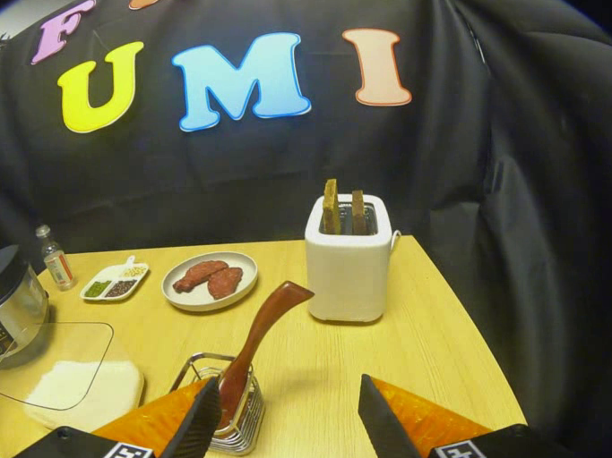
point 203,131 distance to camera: 70.3 cm
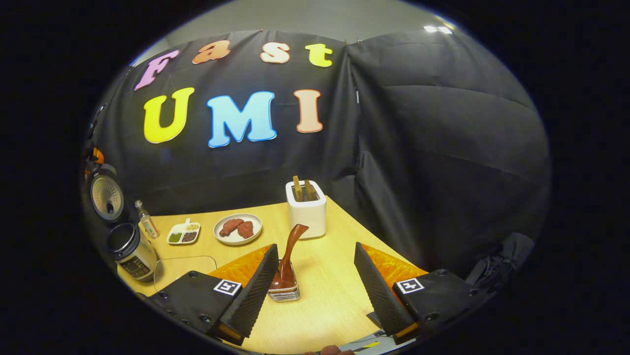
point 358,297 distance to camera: 27.2 cm
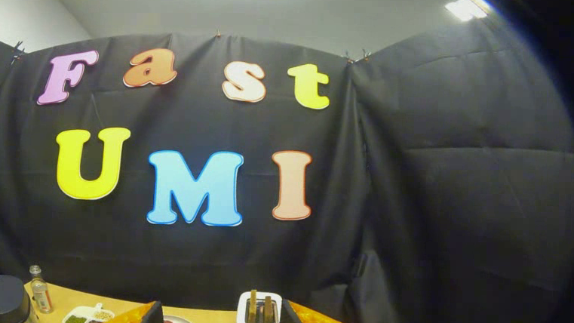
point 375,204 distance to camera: 103.2 cm
